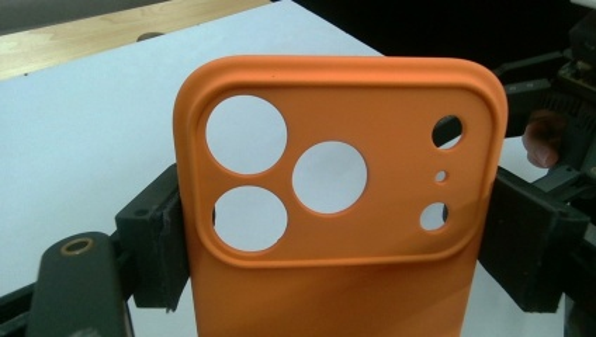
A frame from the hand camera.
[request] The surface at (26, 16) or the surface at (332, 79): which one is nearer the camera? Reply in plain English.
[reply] In the comparison between the surface at (26, 16) and the surface at (332, 79), the closer to the camera is the surface at (332, 79).
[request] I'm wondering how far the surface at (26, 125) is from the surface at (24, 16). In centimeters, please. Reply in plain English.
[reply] A straight line from the surface at (24, 16) to the surface at (26, 125) would be 165.8 cm long.
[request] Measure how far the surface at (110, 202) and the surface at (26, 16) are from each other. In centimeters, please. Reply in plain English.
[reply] The distance of the surface at (110, 202) from the surface at (26, 16) is about 174.7 cm.
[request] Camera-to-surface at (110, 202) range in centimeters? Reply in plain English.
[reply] The surface at (110, 202) lies at roughly 22.2 cm from the camera.
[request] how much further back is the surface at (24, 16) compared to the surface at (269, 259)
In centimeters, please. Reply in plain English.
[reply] From the camera, the surface at (24, 16) is more distant than the surface at (269, 259) by 130.8 cm.
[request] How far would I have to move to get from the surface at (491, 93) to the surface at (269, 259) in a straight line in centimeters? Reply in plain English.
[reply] Measured in 3D, the distance from the surface at (491, 93) to the surface at (269, 259) is 5.9 cm.
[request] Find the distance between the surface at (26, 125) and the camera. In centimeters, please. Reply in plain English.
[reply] The range from the camera to the surface at (26, 125) is 24.5 cm.
